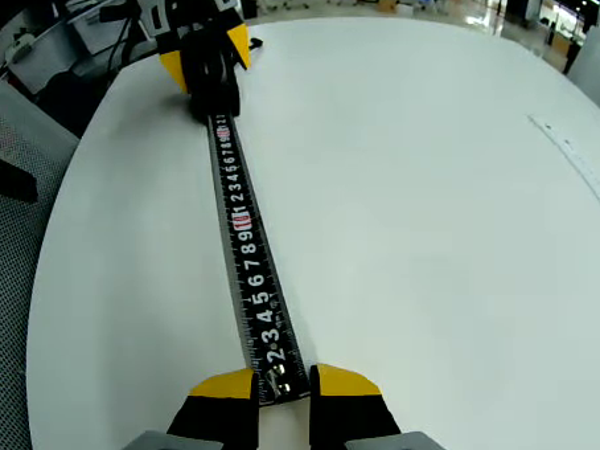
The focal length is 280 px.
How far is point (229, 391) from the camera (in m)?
0.080
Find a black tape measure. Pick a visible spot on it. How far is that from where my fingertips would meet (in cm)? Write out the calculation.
Where the fingertips would meet: at (294, 358), depth ≈ 12.5 cm
Black tape measure: at (270, 339), depth ≈ 12.5 cm
Ahead = object depth - fingertip depth = 12.5 - 12.5 = 0.0 cm
Right of the fingertips ≈ -1.1 cm
Down from the fingertips ≈ -1.1 cm
Distance = √(ahead² + right² + down²) = √(0.0² + (-1.1)² + (-1.1)²) = 1.6 cm
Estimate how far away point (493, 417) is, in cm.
9.5
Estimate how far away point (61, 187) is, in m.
0.238
